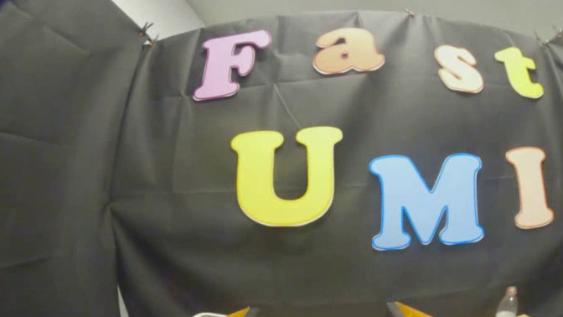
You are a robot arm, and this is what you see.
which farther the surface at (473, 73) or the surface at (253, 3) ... the surface at (253, 3)
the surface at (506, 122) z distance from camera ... 71 cm
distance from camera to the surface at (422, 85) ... 82 cm
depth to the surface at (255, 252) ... 79 cm
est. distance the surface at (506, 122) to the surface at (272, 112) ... 85 cm
